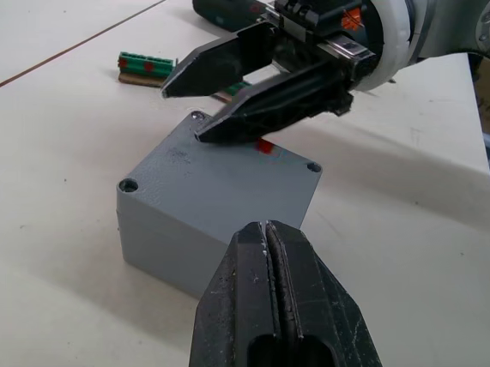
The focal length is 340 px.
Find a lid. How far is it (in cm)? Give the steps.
Pixel: (215, 177)
Opposite edges: (152, 151), (303, 217)
Span in the image = sqrt((303 - 152)**2 + (217 - 151)**2) = 165 px
Physical span ~ 7.1 cm
Distance from the camera = focal length * physical span / span in the image = 340 * 7.1 / 165 = 14.6 cm
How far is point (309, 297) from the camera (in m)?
0.062
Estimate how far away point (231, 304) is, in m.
0.064
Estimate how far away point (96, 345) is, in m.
0.149
